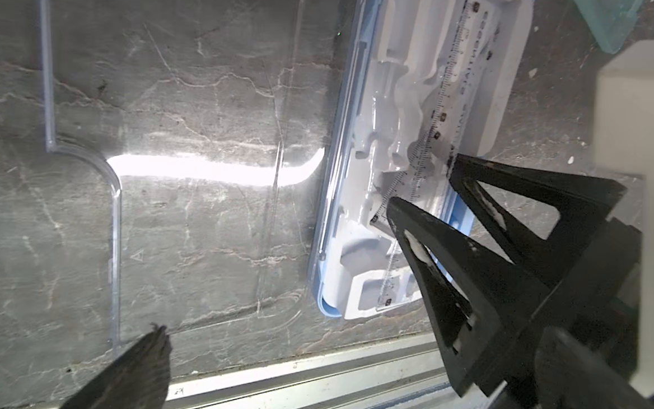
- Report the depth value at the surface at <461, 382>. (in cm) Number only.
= 15
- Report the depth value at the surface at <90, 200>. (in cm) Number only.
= 14
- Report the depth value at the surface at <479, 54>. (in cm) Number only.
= 17
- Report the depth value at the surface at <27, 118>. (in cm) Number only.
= 12
